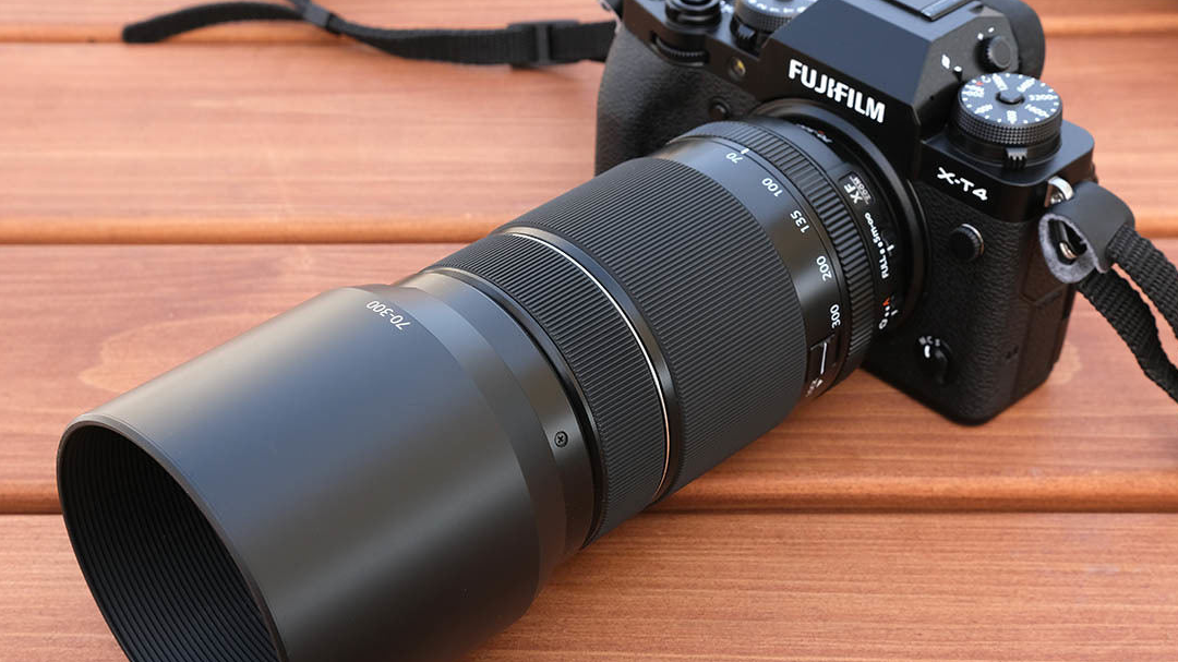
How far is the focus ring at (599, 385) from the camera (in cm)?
41.1
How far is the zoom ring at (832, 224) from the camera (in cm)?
45.2
